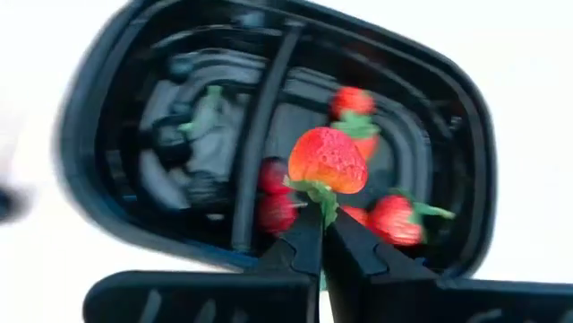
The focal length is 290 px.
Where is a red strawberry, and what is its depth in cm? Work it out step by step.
Position in the image: (273, 169)
Endpoints: (275, 157), (275, 194)
Size in the image = 194 - 157 = 37 px
Physical size ~ 2.2 cm
Distance from the camera = focal length * physical size / size in the image = 290 * 2.2 / 37 = 17.2 cm
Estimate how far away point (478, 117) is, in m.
0.181
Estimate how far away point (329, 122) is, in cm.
20.9
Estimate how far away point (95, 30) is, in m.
0.190
